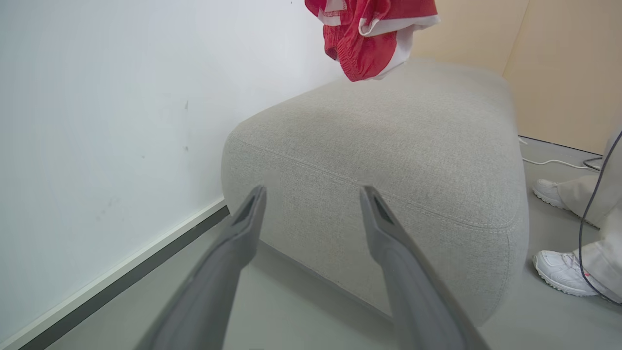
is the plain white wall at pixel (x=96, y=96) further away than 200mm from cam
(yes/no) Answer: yes
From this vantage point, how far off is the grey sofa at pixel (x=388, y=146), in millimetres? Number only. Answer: 386
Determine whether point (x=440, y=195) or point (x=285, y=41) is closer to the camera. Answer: point (x=440, y=195)
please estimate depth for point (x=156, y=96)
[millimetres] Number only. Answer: 461
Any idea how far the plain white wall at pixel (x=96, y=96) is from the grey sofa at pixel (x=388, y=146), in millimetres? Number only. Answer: 501
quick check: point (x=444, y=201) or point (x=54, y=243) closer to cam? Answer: point (x=444, y=201)
